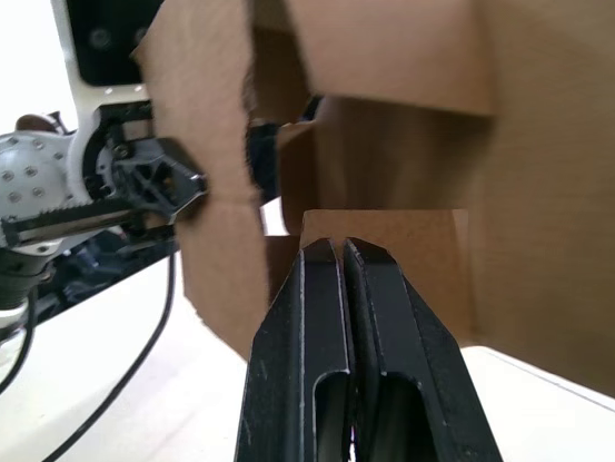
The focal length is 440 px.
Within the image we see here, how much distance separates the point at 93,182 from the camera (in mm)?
172

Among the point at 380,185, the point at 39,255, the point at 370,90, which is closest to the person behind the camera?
the point at 370,90

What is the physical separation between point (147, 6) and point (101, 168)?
6.3 centimetres

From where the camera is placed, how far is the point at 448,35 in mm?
103

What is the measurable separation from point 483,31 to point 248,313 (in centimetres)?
9.2

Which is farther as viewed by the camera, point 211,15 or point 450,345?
point 211,15

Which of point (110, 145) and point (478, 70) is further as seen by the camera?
point (110, 145)

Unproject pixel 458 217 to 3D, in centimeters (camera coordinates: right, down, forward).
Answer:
(4.1, -0.4, 11.9)

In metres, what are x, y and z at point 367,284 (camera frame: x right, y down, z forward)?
(0.010, 0.009, 0.074)

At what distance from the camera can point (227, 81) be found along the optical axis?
0.095 m

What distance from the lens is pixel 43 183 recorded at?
0.213 m

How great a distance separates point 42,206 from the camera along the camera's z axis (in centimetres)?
21.8

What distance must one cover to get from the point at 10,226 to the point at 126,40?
7.8 cm

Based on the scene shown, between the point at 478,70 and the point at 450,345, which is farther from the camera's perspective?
the point at 478,70

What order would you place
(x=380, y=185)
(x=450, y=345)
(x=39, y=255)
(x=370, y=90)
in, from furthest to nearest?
1. (x=39, y=255)
2. (x=380, y=185)
3. (x=370, y=90)
4. (x=450, y=345)

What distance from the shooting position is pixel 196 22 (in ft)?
0.343

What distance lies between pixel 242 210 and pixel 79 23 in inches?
4.10

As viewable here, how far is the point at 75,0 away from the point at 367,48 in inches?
4.48

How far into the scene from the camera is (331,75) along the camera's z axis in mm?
90

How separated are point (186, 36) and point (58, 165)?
13.8 cm

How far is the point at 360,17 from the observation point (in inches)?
3.70

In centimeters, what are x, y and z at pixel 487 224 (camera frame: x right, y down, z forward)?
(4.7, -0.2, 11.5)

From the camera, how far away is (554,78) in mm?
93
